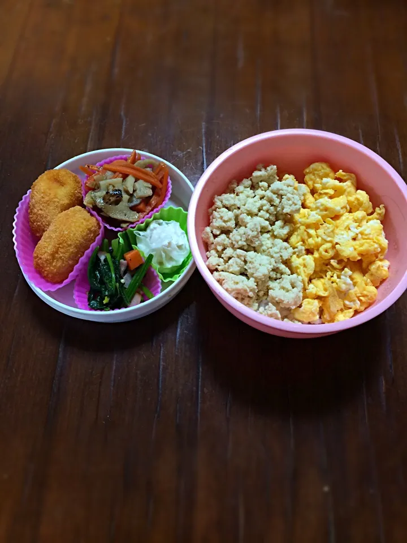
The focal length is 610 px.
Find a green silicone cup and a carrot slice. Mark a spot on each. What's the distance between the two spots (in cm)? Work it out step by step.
Green silicone cup: at (144, 225), depth ~ 38.6 cm
Carrot slice: at (134, 173), depth ~ 38.8 cm
Gap in the image plane ~ 3.4 cm
Depth gap = 38.8 - 38.6 = 0.2 cm
Straight-line distance = sqrt(gap in the image plane**2 + depth gap**2) = sqrt(3.4**2 + 0.2**2) = 3.4 cm
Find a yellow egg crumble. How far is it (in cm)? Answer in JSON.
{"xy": [337, 247], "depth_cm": 35.1}
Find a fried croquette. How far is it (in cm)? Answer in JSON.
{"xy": [65, 244], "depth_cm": 36.9}
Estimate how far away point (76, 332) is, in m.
0.37
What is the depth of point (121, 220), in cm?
38.2
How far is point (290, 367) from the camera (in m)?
0.36
